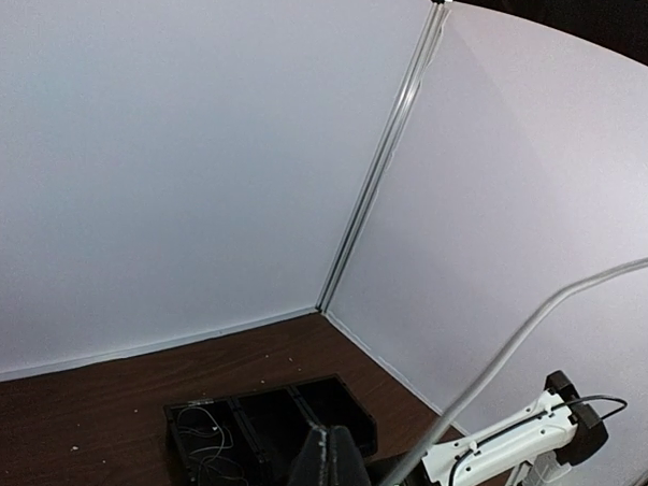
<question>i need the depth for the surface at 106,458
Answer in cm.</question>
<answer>43.4</answer>
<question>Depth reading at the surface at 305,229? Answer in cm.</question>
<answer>90.3</answer>
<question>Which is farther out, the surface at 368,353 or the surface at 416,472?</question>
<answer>surface at 368,353</answer>
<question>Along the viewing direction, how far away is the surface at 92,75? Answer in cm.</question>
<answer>40.6</answer>
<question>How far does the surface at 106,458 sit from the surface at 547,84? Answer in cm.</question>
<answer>111.4</answer>
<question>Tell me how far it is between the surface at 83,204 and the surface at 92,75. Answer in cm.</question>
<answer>20.2</answer>
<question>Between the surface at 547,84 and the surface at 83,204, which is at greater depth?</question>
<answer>surface at 547,84</answer>
